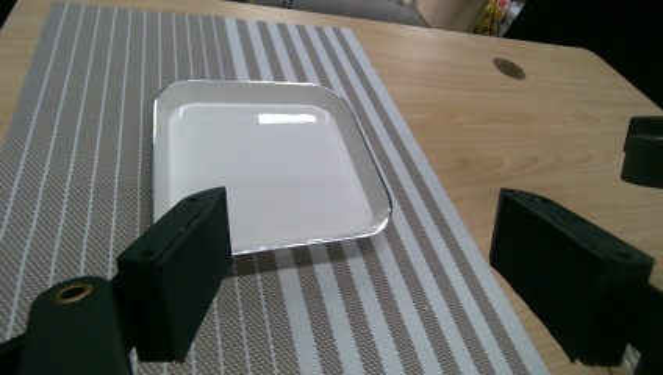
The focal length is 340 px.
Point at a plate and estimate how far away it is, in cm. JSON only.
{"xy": [263, 138], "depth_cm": 26.7}
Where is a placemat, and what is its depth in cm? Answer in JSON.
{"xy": [385, 302], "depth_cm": 20.9}
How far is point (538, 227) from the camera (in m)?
0.08
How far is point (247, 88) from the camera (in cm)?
28.2
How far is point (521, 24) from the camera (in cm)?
136.2
